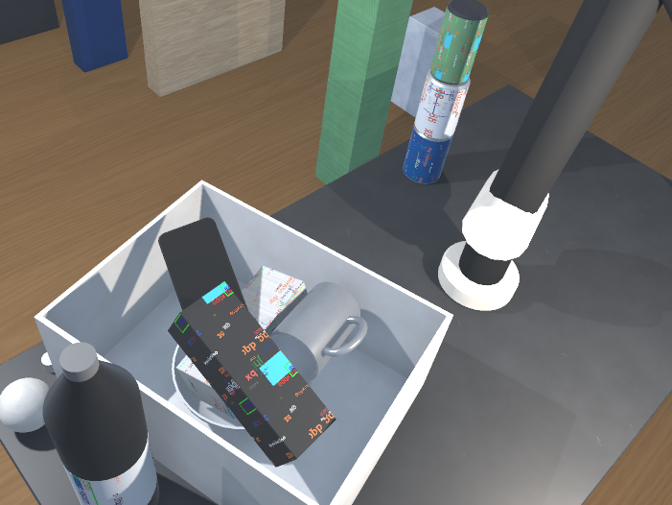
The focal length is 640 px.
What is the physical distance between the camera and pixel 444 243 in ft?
3.697

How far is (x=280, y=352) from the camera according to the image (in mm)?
730

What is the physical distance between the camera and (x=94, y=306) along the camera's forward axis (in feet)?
2.664

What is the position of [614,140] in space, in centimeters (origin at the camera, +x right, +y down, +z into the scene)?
(116.2, -46.6, 268.8)

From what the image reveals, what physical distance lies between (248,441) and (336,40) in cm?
137.8

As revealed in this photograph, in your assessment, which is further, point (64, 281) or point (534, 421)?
point (64, 281)

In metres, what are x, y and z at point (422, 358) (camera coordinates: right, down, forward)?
(0.101, 0.124, 0.755)

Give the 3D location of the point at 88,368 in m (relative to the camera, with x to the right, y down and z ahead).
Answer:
(-0.209, 0.098, 0.537)

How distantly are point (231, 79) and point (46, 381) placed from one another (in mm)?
2007

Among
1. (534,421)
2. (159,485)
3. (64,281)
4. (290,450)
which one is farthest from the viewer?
(64,281)

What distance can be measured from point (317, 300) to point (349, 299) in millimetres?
44

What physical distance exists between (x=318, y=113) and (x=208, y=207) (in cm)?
170.7

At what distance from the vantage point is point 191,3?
2333 mm

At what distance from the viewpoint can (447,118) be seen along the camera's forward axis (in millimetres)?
1106

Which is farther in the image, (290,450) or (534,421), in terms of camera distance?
(534,421)

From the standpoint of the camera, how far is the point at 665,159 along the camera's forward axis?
2.640 meters

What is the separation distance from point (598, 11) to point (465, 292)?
46.4 cm

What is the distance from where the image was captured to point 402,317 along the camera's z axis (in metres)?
0.851

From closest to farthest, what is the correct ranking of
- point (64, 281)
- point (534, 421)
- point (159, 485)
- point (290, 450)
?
point (290, 450), point (159, 485), point (534, 421), point (64, 281)

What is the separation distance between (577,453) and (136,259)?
655mm

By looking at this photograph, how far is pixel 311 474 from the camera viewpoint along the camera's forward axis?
81.7 cm

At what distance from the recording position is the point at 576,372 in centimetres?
97.9

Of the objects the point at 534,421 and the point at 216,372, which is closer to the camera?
the point at 216,372
